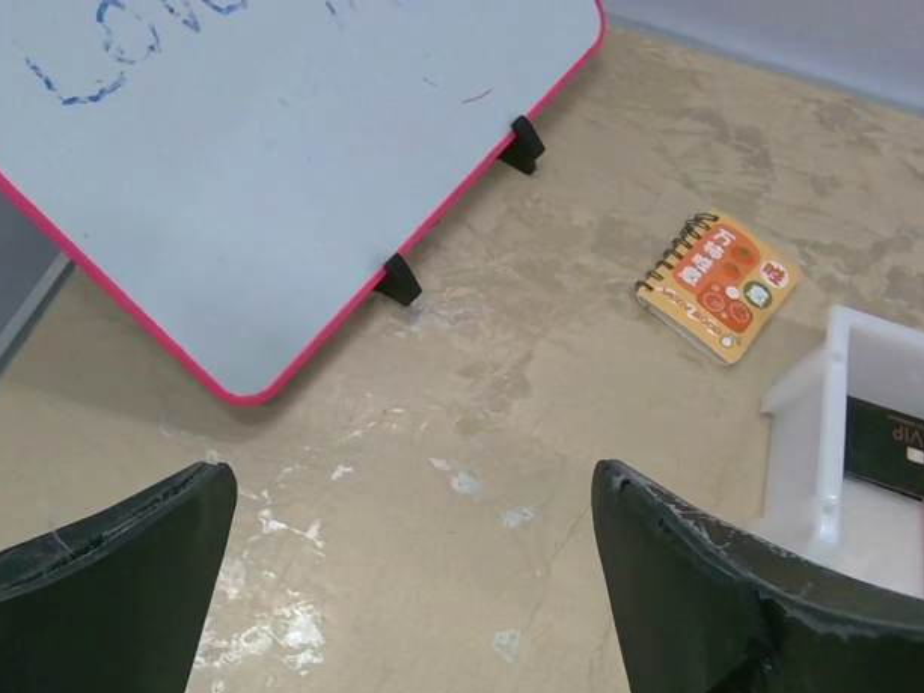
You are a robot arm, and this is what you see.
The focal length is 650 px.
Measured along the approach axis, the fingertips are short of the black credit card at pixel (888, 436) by 6.4 inches.
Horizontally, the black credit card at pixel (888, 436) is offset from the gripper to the right.
